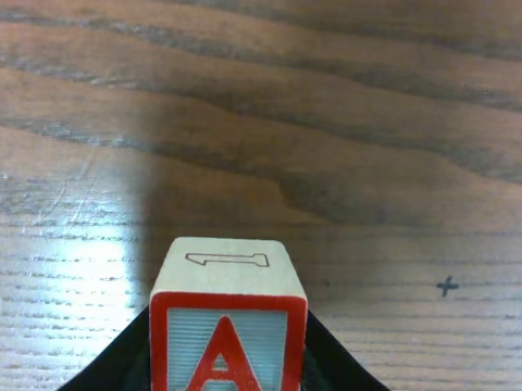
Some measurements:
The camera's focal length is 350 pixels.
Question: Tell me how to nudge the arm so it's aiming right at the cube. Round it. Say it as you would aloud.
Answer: Zero inches right, then one inch up.

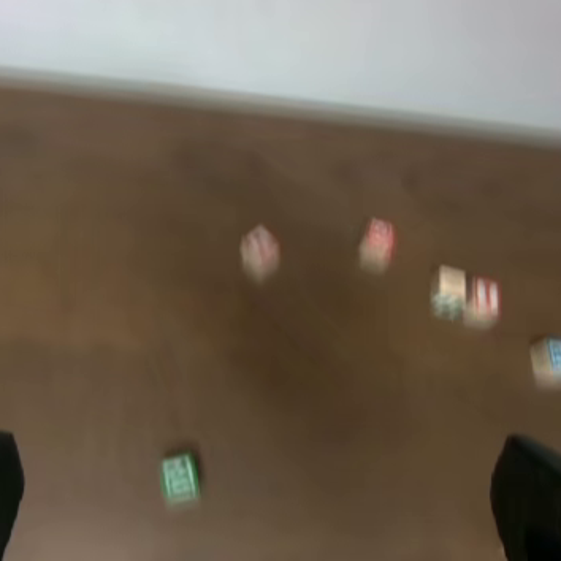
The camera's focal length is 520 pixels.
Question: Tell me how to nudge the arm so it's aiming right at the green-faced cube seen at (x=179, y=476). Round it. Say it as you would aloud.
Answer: Three inches left, then eleven inches down.

